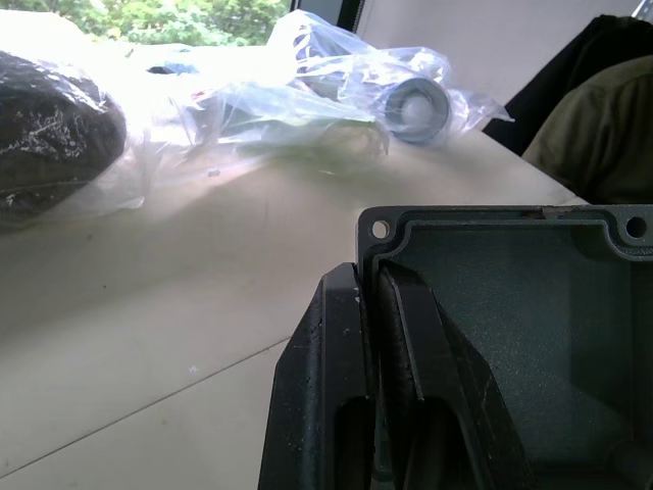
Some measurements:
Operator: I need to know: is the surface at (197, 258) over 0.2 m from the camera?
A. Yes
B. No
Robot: A. Yes
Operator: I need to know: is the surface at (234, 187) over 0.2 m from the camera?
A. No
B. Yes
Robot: B. Yes
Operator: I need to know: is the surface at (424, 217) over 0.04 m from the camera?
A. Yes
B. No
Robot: A. Yes
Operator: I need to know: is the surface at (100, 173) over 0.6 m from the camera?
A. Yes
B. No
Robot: B. No
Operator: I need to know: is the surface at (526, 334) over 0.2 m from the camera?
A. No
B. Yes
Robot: A. No
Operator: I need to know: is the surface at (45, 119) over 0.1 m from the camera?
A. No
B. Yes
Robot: B. Yes
